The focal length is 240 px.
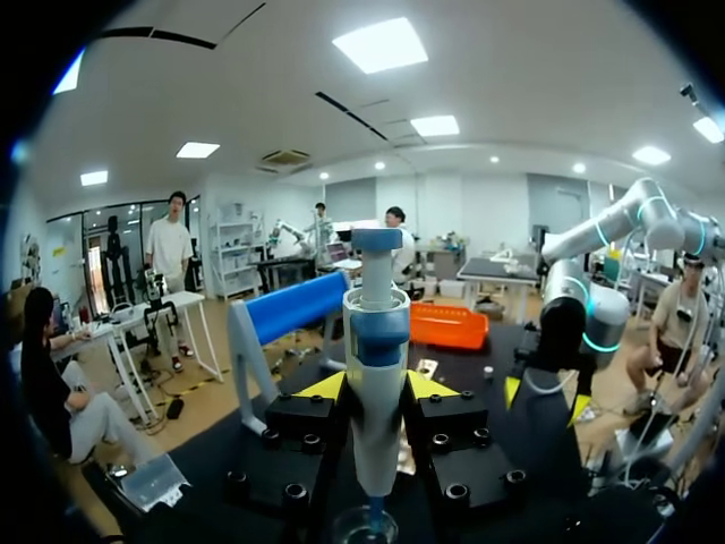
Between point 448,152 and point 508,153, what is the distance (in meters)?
1.109

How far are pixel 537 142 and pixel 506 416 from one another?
4.136 meters

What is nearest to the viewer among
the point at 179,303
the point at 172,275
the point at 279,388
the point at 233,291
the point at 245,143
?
the point at 279,388

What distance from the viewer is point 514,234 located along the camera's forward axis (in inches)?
182.82

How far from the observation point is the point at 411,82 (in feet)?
5.724

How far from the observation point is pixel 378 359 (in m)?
0.073

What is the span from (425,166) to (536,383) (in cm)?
516.3

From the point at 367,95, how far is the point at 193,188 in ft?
14.661

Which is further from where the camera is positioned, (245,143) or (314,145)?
(314,145)

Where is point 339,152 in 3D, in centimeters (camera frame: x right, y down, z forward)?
(-64.4, -243.5, 398.3)

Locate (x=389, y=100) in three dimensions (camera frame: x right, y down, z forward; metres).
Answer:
(0.172, -2.073, 2.149)

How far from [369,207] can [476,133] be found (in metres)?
3.560

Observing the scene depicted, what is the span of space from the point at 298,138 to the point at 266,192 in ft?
7.520

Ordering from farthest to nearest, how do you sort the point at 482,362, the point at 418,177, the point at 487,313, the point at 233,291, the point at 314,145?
the point at 418,177 → the point at 233,291 → the point at 314,145 → the point at 487,313 → the point at 482,362

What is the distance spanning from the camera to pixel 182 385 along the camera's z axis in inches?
56.44

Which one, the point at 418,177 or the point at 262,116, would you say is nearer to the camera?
the point at 262,116

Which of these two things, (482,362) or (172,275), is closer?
(482,362)

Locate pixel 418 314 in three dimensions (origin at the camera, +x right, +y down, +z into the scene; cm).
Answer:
(16.5, 11.5, 87.3)

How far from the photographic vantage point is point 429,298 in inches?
148.42

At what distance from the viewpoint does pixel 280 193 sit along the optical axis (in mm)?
5306

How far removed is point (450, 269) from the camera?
4.051 m

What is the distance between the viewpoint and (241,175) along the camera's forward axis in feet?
14.119

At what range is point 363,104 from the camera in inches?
88.51
